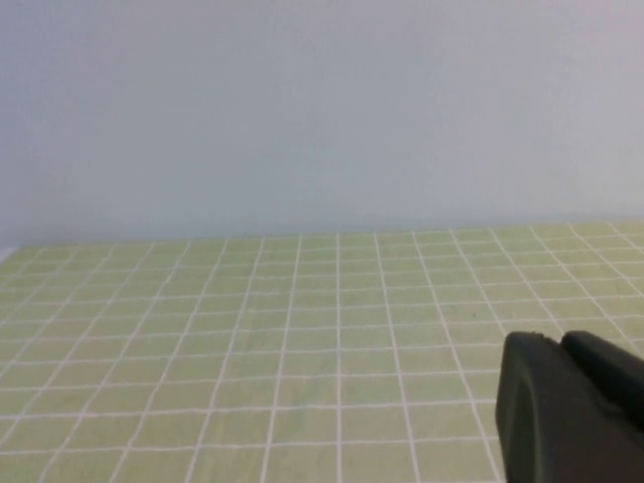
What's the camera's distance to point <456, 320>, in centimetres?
58.5 cm

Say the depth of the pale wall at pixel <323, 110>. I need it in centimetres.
76.3 cm

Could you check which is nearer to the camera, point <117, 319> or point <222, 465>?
Point <222, 465>

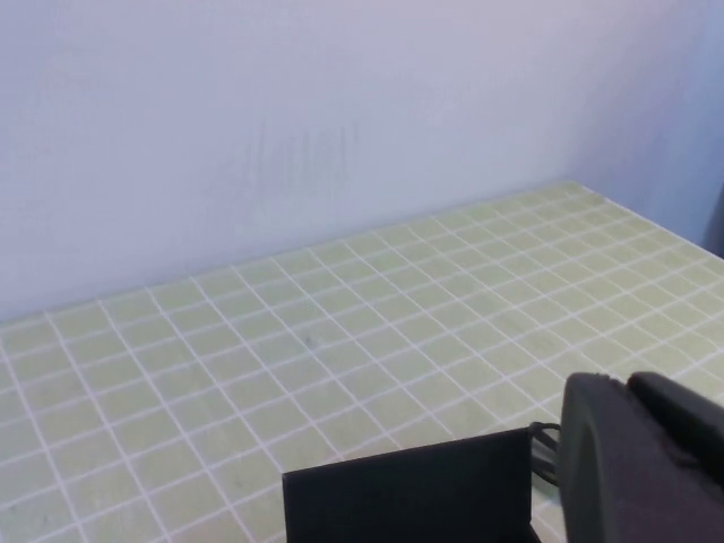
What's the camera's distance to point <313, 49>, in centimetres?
72.0 cm

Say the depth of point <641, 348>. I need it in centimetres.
73.0 cm

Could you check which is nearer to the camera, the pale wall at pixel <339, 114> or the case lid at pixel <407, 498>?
The case lid

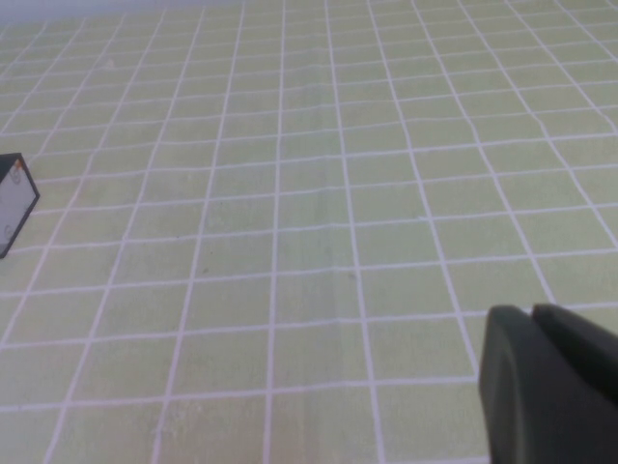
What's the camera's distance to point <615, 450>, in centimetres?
6.8 cm

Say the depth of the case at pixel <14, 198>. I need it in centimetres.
41.4 cm

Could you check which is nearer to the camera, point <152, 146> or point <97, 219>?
Point <97, 219>

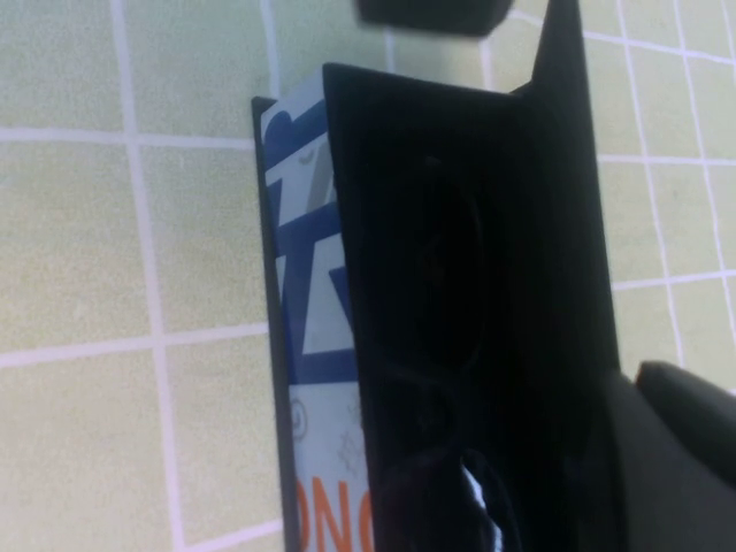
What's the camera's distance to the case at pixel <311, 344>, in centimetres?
16.4 cm

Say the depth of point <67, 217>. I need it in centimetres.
15.3 cm

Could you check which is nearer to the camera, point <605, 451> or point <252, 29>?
Point <605, 451>

